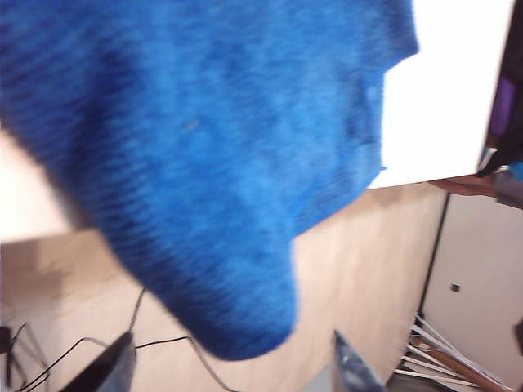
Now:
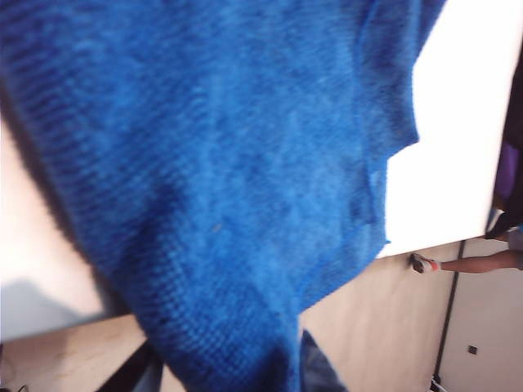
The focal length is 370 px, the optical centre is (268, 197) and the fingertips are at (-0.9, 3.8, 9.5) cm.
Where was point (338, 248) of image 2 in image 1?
[333, 170]
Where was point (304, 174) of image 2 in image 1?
[293, 78]
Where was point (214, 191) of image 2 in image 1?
[186, 81]
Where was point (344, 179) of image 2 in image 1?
[338, 91]
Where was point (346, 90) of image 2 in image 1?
out of view
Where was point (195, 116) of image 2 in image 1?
out of view
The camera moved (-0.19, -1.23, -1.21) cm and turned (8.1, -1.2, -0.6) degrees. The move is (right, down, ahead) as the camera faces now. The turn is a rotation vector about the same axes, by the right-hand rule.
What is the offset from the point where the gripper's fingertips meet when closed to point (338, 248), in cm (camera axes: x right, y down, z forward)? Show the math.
Same point in image 1: (333, 170)
Lens distortion: small
Corrected for the turn = (333, 170) rotated by (-8.1, 1.2, 0.6) degrees = (341, 223)
Parallax in y = 223 − 248 = -25 px
Pixels from centre = 223 − 197 = 26 px
Depth = (focal length × move down − pixels from centre × move ahead) ÷ parallax = (370 × (-1.23) − 26 × (-1.21)) ÷ (-25) = (-455.1 − (-31.46)) ÷ (-25) = -423.64 ÷ (-25) = 16.9 cm
Right of the camera = (x − centre x) × depth ÷ focal length = (338 − 268) × 16.9 ÷ 370 = 3.2 cm
Down from the camera = (y − centre y) × depth ÷ focal length = (248 − 197) × 16.9 ÷ 370 = 2.3 cm
Offset = (right, down, depth) − fingertips = (3.2, 2.3, 16.9) − (-0.9, 3.8, 9.5) = (4.1, -1.5, 7.4) cm
If I closed now, would that point be between the fingertips? no
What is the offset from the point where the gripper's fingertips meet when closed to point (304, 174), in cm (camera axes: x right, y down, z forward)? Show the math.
Same point in image 1: (293, 78)
Lens distortion: small
Corrected for the turn = (293, 78) rotated by (-8.1, 1.2, 0.6) degrees = (301, 134)
Parallax in y = 134 − 174 = -40 px
Pixels from centre = 134 − 197 = -63 px
Depth = (focal length × move down − pixels from centre × move ahead) ÷ parallax = (370 × (-1.23) − (-63) × (-1.21)) ÷ (-40) = (-455.1 − 76.23) ÷ (-40) = -531.33 ÷ (-40) = 13.3 cm
Right of the camera = (x − centre x) × depth ÷ focal length = (304 − 268) × 13.3 ÷ 370 = 1.3 cm
Down from the camera = (y − centre y) × depth ÷ focal length = (174 − 197) × 13.3 ÷ 370 = -0.8 cm
Offset = (right, down, depth) − fingertips = (1.3, -0.8, 13.3) − (-0.9, 3.8, 9.5) = (2.2, -4.6, 3.8) cm
If I closed now, would that point be between the fingertips? no
